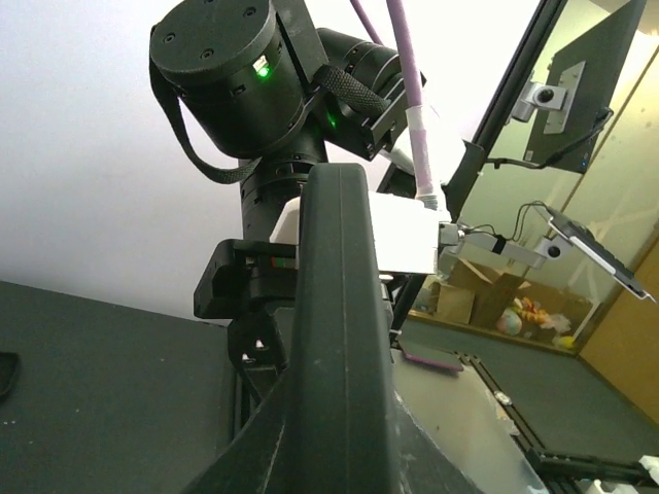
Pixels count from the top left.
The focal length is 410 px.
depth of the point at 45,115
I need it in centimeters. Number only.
60.6
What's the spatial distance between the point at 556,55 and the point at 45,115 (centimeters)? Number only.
90.8
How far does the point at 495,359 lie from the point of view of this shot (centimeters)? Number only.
271.5
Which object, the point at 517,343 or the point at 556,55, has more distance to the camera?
point at 517,343
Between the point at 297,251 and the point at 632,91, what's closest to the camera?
point at 297,251
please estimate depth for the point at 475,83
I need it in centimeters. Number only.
70.5
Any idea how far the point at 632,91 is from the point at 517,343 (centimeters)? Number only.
192.4
